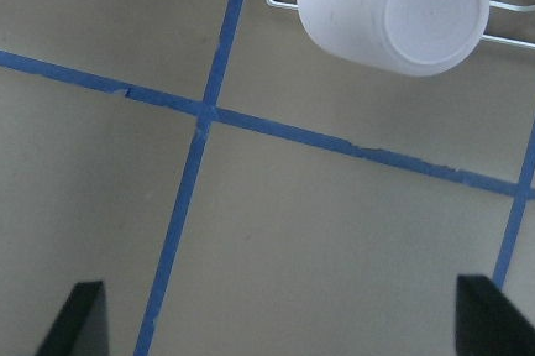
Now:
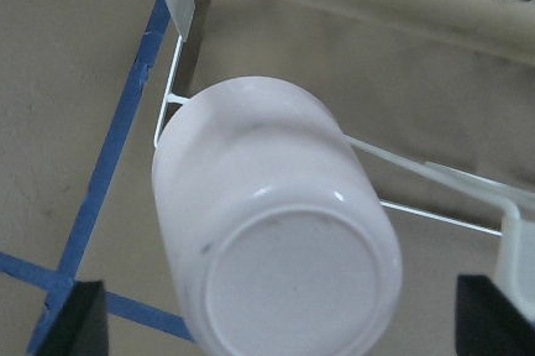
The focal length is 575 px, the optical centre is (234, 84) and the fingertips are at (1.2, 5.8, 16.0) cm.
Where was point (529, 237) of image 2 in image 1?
out of view
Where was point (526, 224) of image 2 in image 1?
out of view
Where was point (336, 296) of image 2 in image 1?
[455, 15]
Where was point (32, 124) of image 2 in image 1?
out of view
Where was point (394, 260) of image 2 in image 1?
out of view
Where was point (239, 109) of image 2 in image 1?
out of view
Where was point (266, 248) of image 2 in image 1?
out of view
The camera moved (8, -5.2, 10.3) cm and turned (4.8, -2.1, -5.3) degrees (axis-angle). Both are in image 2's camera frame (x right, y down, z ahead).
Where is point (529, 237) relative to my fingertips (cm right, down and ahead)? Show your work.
Same point in image 1: out of view, so can't triangulate
Depth by eye ≈ 14.6 cm
Right of the camera = (x - centre x) × depth / focal length = (529 - 234) × 14.6 / 575 = 7.5 cm
Down from the camera = (y - centre y) × depth / focal length = (237 - 84) × 14.6 / 575 = 3.9 cm
From the fingertips = (right, down, depth) - fingertips = (7.5, 3.9, 14.6) - (1.2, 5.8, 16.0) = (6.3, -1.9, -1.4) cm
Would the fingertips close on that exact spot? no
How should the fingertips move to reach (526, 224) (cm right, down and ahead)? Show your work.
Same point in image 1: out of view, so can't triangulate
Depth by eye ≈ 14.7 cm
Right of the camera = (x - centre x) × depth / focal length = (526 - 234) × 14.7 / 575 = 7.5 cm
Down from the camera = (y - centre y) × depth / focal length = (224 - 84) × 14.7 / 575 = 3.6 cm
From the fingertips = (right, down, depth) - fingertips = (7.5, 3.6, 14.7) - (1.2, 5.8, 16.0) = (6.3, -2.2, -1.3) cm
Would the fingertips close on that exact spot? no
